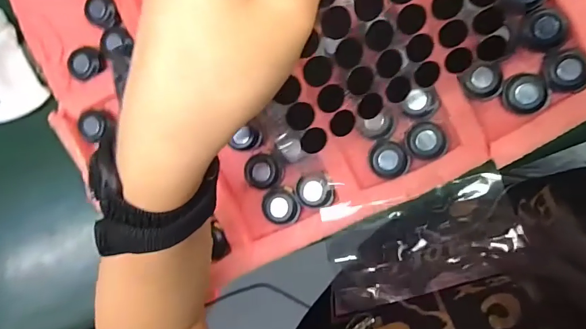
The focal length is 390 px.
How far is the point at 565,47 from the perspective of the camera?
0.249 meters

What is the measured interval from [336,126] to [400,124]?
124mm

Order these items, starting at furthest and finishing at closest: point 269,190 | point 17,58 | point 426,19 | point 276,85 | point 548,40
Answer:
point 17,58
point 269,190
point 548,40
point 426,19
point 276,85

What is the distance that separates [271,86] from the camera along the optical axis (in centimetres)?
13.0

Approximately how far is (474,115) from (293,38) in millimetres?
193

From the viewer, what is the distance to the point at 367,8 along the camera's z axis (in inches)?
6.24

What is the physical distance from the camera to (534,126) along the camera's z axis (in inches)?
10.17

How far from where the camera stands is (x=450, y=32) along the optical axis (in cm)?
16.9

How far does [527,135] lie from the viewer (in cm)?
25.9

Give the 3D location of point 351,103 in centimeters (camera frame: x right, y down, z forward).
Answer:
(2.8, -2.9, 17.9)

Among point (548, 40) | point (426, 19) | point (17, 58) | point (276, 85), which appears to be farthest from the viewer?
point (17, 58)

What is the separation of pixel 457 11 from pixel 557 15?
13.8 cm

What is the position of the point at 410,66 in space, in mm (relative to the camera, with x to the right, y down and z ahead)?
(56, -46, 178)

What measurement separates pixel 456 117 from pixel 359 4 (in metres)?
0.149

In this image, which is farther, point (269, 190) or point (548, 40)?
point (269, 190)

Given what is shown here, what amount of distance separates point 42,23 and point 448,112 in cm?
35.0

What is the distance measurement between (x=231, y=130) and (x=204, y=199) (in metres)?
0.054

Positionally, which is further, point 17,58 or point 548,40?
point 17,58

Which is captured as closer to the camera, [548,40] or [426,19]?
[426,19]

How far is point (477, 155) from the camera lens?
267 mm

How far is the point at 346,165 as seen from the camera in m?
0.293

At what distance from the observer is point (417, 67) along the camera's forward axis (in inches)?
7.04

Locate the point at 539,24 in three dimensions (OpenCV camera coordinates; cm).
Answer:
(16.8, -9.5, 24.8)
